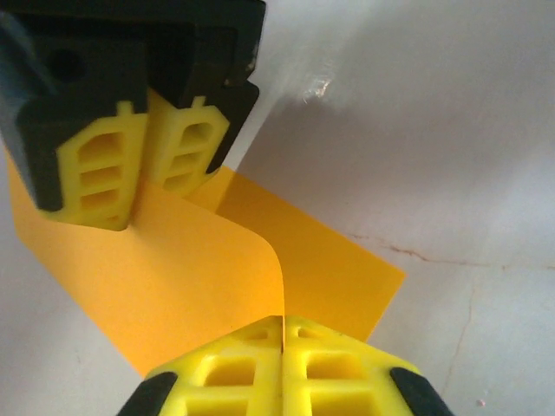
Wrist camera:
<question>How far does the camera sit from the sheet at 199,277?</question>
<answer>about 110 millimeters</answer>
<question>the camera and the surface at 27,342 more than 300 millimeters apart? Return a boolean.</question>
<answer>false</answer>
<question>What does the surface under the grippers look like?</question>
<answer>It is a pale, greyish-white surface with a few thin reddish-brown marks.</answer>
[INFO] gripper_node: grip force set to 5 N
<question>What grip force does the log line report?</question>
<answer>The log line reports a grip force of 5 N.</answer>
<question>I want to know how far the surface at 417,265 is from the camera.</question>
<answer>about 122 millimeters</answer>
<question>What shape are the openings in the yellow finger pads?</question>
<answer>Roughly rectangular slots</answer>
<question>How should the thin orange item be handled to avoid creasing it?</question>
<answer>Grip it lightly and bend it gently</answer>
